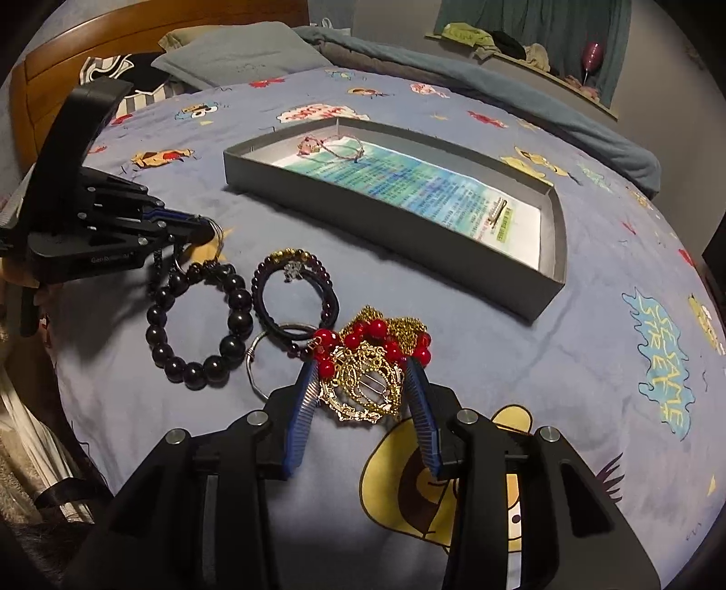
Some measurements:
range to point (279, 528) = 0.088 m
point (290, 316) vs point (438, 73) farther = point (438, 73)
estimated depth of point (510, 467) = 0.063 m
point (335, 508) z distance from camera = 0.096 m
